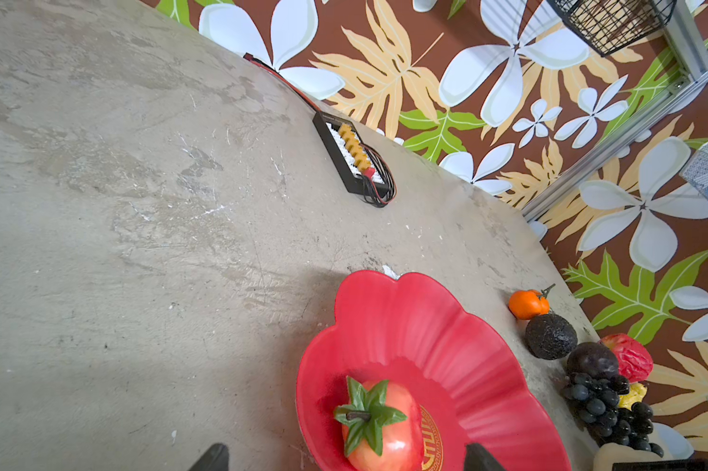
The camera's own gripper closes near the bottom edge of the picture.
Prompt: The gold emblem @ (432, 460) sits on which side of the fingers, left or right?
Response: Right.

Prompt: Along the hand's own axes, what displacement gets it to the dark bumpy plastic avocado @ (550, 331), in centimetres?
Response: 27.2 centimetres to the right, 15.6 centimetres down, 28.5 centimetres forward.

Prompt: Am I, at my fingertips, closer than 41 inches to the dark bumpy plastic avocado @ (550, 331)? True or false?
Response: True.

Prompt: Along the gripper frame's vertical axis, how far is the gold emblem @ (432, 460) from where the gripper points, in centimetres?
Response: 15.2 centimetres down.

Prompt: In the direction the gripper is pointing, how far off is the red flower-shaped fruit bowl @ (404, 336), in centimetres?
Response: 18.9 centimetres.

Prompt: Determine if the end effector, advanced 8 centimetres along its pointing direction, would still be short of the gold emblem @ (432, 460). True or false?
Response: True.

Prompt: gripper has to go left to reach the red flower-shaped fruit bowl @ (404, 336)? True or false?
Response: False.

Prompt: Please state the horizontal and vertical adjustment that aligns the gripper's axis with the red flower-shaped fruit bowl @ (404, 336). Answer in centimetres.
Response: 5.7 centimetres to the right, 9.2 centimetres down.

